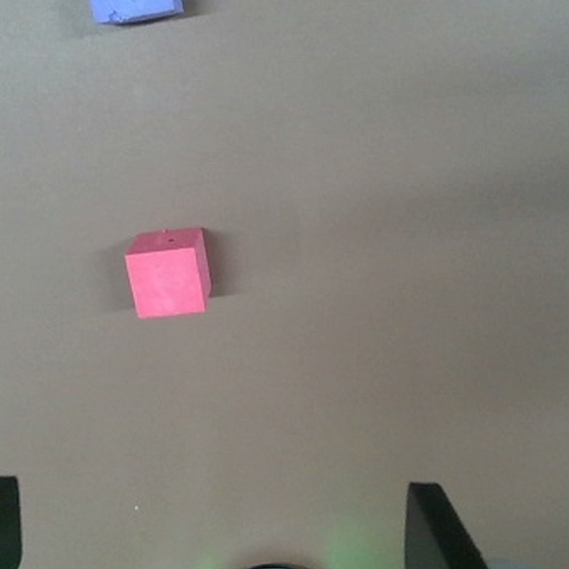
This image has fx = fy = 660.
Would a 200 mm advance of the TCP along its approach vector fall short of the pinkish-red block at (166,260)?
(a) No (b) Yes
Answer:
b
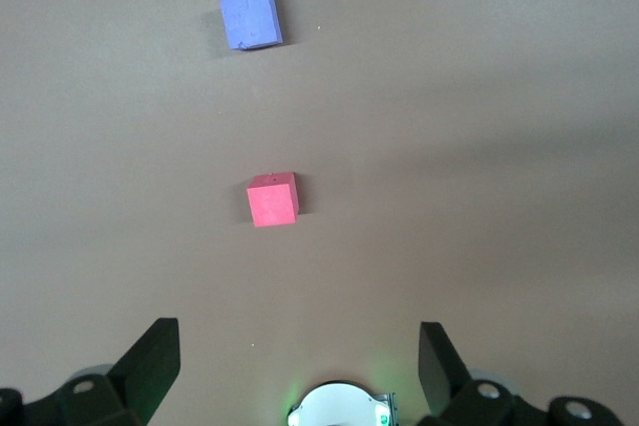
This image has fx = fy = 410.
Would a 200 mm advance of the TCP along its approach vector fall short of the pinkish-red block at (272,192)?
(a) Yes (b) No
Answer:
a
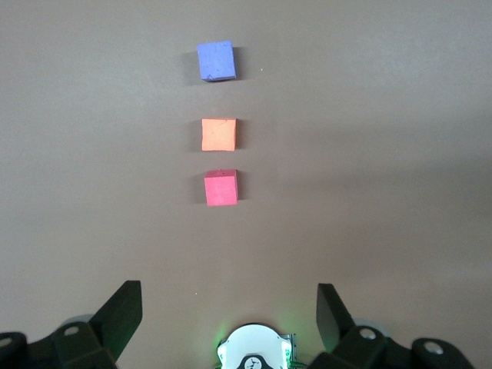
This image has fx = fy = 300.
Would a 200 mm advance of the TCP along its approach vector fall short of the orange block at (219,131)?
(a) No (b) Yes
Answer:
b
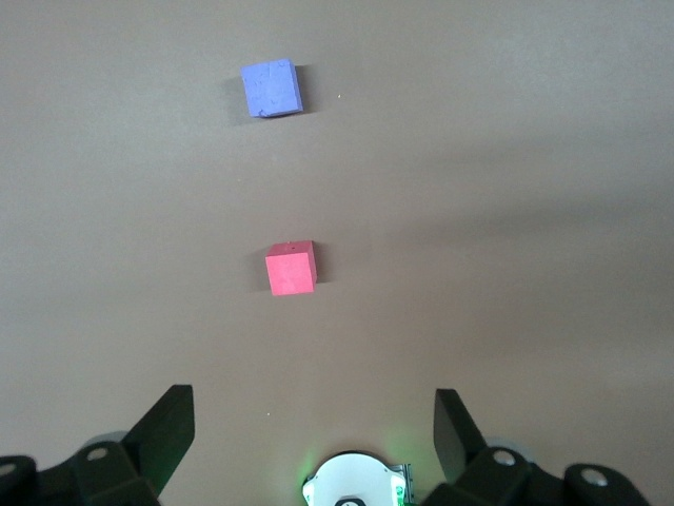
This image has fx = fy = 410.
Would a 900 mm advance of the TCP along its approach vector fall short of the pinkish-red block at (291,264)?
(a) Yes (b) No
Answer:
b
